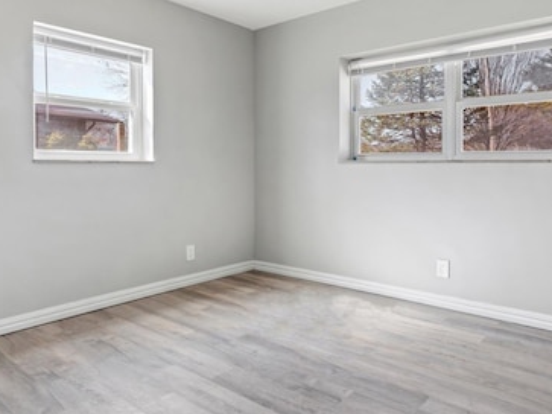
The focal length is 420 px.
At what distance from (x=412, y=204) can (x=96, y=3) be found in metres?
2.82

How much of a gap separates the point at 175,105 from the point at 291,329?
208 centimetres

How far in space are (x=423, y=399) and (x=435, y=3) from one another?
8.62 ft

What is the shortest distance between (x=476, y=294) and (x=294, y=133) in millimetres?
2066

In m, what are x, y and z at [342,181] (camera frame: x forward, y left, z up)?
(3.64, -0.60, 0.23)

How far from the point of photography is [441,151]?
3.17 m

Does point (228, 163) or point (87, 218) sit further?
point (228, 163)

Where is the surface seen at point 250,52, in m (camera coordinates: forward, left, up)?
(4.18, 0.26, 1.60)

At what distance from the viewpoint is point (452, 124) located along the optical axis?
10.1ft

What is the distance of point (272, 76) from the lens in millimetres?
4060

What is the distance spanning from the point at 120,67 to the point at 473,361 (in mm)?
3183

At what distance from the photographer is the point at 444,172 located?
3047 mm

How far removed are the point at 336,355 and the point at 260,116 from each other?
8.40 feet

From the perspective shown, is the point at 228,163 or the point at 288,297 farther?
the point at 228,163

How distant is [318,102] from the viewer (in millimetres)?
3721

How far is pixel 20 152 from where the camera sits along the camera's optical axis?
2739 mm

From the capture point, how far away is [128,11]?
3192 mm

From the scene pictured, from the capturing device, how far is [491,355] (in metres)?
2.35

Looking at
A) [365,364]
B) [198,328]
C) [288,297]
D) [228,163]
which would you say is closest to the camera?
[365,364]

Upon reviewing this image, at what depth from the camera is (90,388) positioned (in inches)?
82.9

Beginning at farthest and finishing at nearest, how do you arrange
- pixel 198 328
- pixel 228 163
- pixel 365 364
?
pixel 228 163
pixel 198 328
pixel 365 364

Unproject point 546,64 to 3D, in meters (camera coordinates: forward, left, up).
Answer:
(2.64, -1.82, 0.96)

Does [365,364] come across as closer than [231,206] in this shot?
Yes
